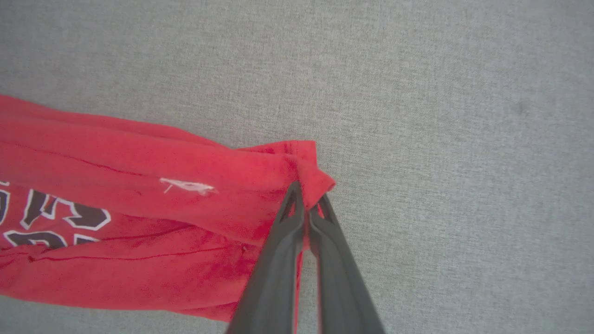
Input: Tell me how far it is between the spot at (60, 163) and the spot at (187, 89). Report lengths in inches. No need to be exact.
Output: 4
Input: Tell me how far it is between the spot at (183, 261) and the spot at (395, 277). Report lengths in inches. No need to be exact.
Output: 6
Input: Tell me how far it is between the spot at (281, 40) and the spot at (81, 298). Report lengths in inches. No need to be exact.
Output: 9
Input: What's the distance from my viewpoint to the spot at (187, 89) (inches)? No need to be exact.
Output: 7
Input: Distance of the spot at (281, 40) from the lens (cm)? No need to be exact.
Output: 17
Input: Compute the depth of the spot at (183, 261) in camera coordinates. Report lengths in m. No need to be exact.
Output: 0.15
